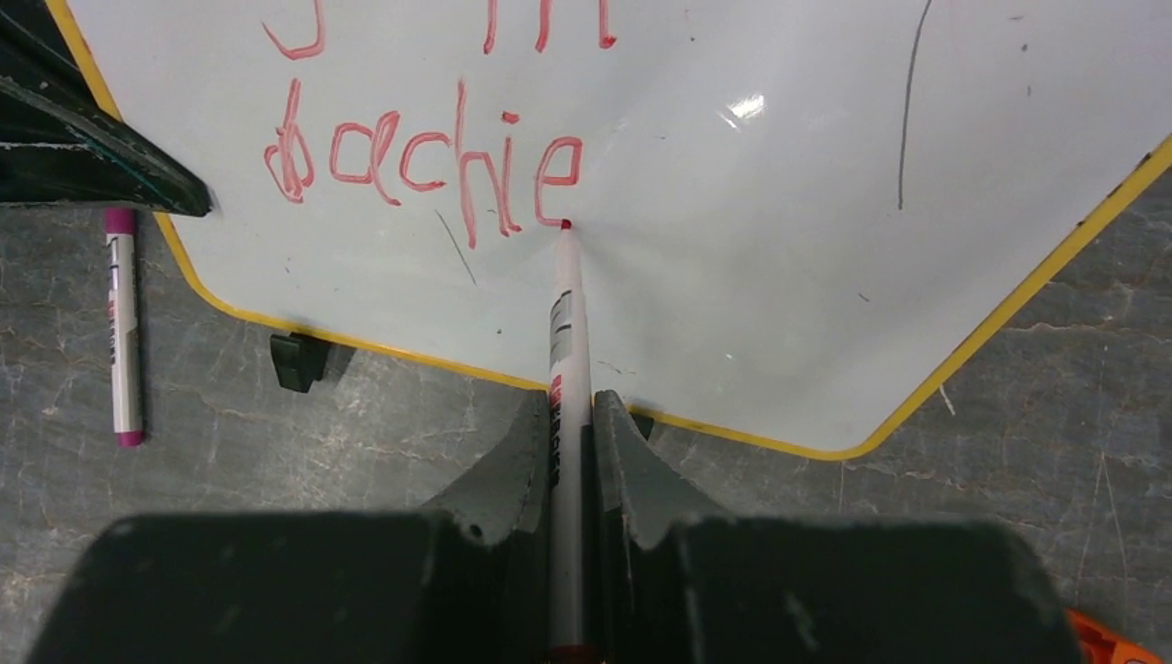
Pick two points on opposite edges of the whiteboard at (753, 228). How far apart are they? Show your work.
Physical size ≈ 31.0 cm
Endpoints: (165, 228), (1098, 228)
Size in pixels = 1098 − 165 = 933 px
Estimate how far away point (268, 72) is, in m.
0.174
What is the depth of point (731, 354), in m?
0.224
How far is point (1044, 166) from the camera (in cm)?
14.9
